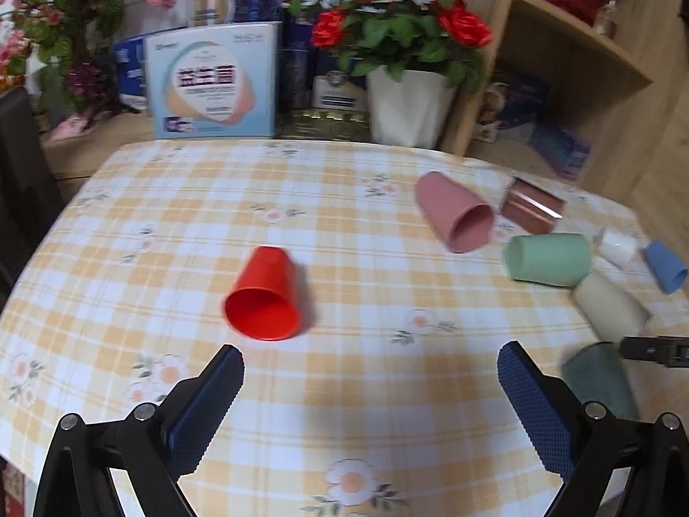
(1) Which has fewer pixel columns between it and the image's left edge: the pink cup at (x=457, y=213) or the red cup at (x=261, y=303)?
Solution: the red cup
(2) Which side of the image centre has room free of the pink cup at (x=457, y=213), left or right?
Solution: left
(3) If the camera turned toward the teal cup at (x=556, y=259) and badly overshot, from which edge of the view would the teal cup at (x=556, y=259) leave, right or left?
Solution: left
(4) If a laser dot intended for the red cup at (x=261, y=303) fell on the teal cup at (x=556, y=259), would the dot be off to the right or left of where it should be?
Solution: right
